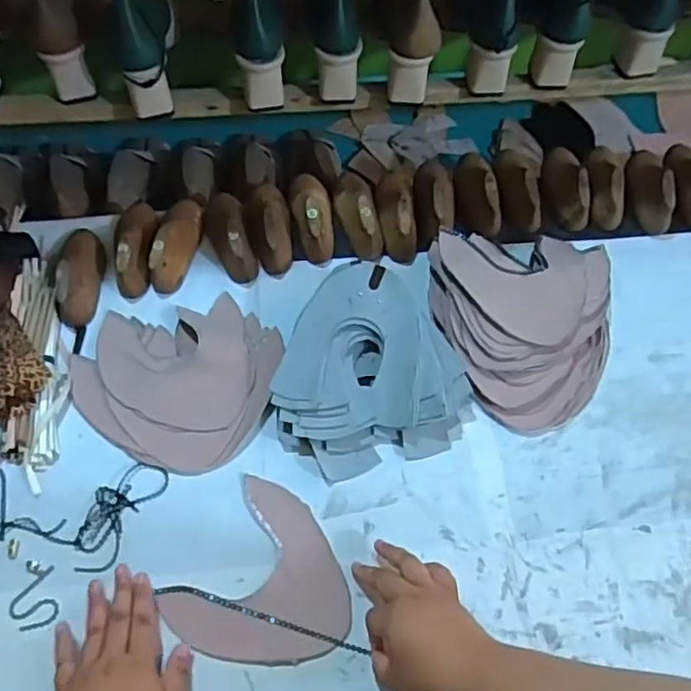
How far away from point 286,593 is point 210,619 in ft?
0.243

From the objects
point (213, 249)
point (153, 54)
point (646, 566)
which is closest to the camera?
point (646, 566)

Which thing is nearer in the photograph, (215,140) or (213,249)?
(213,249)

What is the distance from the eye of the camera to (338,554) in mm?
626

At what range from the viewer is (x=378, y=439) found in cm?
68.2

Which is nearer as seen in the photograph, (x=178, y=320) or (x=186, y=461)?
(x=186, y=461)

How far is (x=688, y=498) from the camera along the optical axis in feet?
2.181

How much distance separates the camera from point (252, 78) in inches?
29.10

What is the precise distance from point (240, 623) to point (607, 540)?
0.370m

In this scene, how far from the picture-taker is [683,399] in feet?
2.339

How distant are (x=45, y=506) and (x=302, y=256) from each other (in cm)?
40.6

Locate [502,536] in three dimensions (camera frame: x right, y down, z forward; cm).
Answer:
(15.8, 19.2, 63.8)

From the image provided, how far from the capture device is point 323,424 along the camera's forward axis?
661mm

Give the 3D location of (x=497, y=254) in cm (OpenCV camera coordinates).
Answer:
(17.7, -10.6, 73.8)

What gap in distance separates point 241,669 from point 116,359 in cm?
35.8

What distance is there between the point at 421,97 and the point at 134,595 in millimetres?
635

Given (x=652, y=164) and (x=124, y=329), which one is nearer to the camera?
(x=124, y=329)

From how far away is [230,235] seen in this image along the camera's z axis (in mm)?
752

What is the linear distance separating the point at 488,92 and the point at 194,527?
0.622 m

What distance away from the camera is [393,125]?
3.612 feet

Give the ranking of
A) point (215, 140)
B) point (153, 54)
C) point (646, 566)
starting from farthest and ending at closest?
1. point (215, 140)
2. point (153, 54)
3. point (646, 566)

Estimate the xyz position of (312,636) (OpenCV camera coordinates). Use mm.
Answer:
(-31, 271, 594)

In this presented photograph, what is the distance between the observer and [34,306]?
2.405ft
